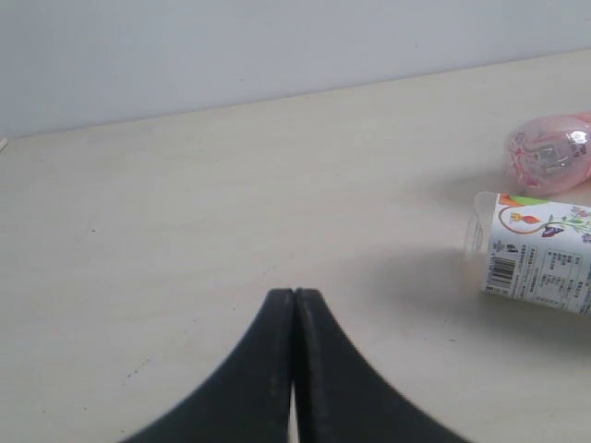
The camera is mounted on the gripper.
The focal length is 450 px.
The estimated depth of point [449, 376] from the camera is 28.6 centimeters.
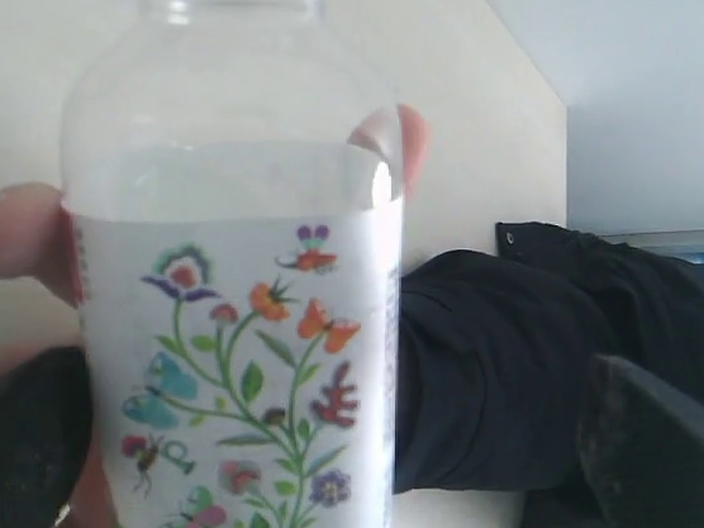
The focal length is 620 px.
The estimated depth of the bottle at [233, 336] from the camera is 9.8 centimeters.
